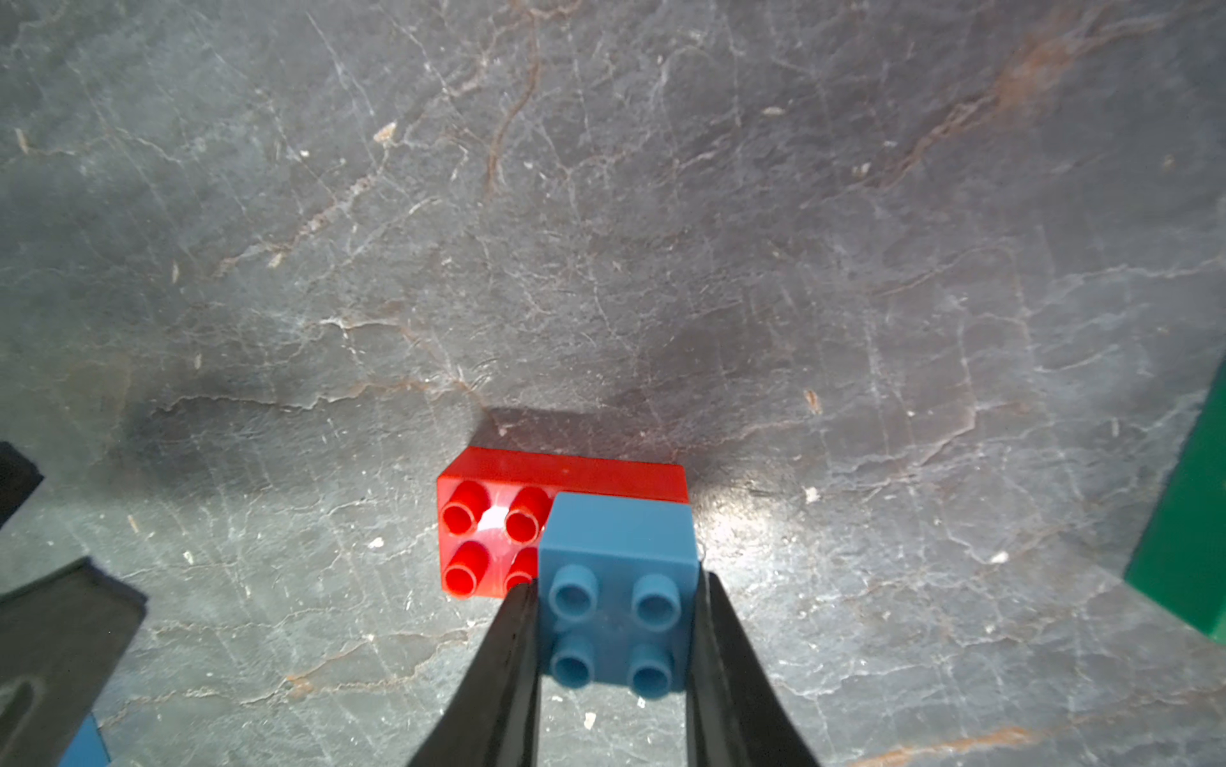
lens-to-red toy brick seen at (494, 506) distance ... 0.112 m
